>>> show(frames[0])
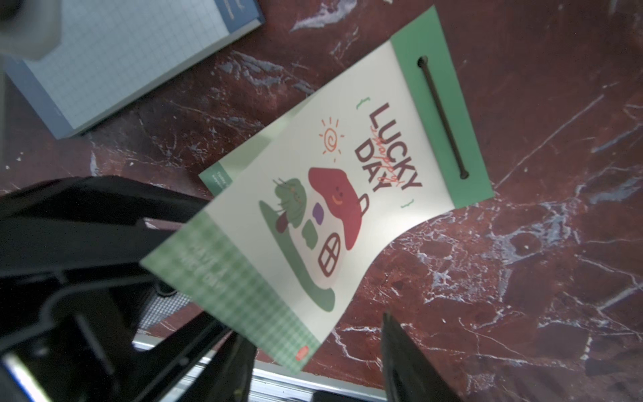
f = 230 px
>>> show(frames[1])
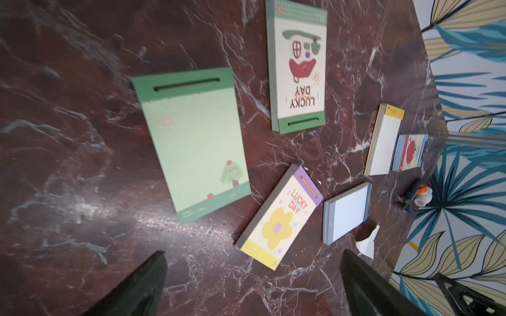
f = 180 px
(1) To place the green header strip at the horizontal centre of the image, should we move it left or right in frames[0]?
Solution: left
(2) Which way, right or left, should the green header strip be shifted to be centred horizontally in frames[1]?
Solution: right
